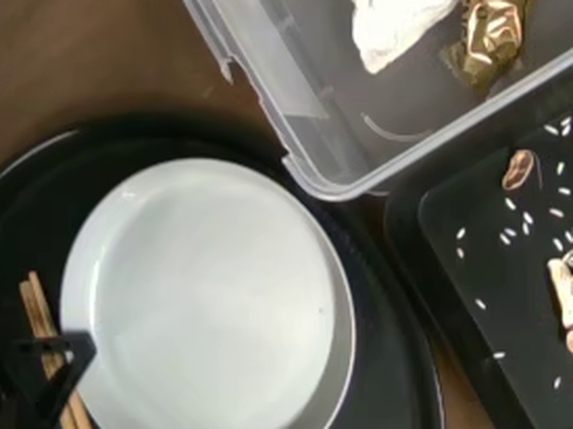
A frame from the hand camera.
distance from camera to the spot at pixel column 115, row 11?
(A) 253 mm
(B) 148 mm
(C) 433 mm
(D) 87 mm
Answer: (C) 433 mm
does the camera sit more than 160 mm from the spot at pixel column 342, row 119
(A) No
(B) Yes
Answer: (B) Yes
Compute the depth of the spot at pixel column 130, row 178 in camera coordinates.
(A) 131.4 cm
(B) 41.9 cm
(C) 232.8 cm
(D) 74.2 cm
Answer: (B) 41.9 cm
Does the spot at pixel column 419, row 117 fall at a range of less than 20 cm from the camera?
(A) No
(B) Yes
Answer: (A) No
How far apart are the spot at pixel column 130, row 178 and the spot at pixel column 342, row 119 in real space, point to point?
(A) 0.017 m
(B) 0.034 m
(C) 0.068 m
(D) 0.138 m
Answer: (D) 0.138 m
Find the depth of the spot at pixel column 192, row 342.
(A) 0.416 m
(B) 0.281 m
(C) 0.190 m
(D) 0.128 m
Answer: (A) 0.416 m
